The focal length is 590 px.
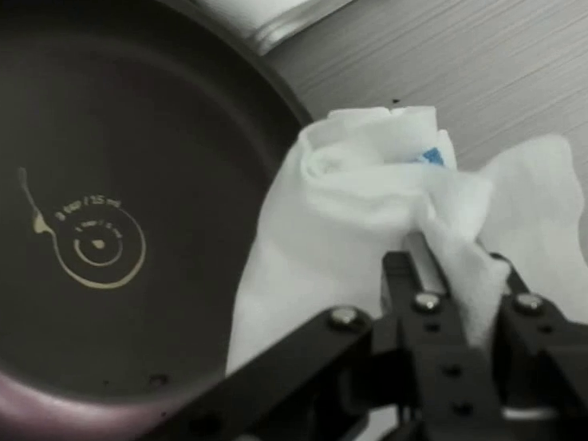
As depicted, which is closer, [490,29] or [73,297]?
[490,29]

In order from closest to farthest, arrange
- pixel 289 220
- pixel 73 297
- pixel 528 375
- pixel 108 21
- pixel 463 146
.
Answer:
1. pixel 528 375
2. pixel 289 220
3. pixel 108 21
4. pixel 463 146
5. pixel 73 297

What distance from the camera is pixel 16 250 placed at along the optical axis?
1.254 ft

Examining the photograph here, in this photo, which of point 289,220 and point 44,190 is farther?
point 44,190

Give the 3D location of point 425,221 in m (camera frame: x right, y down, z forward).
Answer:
(0.036, 0.000, 0.159)

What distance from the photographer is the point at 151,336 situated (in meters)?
0.399

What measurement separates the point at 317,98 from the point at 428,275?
0.220 metres

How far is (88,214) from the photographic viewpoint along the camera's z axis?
374 millimetres

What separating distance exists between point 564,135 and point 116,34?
26.6 centimetres

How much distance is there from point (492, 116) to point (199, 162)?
0.178 metres

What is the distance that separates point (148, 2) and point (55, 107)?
103 mm

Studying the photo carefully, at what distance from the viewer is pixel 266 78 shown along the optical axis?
28.7 cm

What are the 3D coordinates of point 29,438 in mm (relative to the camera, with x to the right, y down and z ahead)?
(-169, 140, 391)

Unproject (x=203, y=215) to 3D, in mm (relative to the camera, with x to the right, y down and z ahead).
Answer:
(-56, -3, 371)

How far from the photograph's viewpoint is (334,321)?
4.60 inches

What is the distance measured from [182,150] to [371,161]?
7.91 inches

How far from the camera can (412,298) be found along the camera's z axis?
12.9 cm

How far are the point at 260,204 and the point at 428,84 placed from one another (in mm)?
125

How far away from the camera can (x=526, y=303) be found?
12.6cm

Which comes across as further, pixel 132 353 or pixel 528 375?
pixel 132 353

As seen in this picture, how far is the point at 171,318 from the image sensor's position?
39.5 centimetres

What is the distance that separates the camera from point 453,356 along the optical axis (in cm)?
10.0

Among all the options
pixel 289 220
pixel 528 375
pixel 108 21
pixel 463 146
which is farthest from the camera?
pixel 463 146
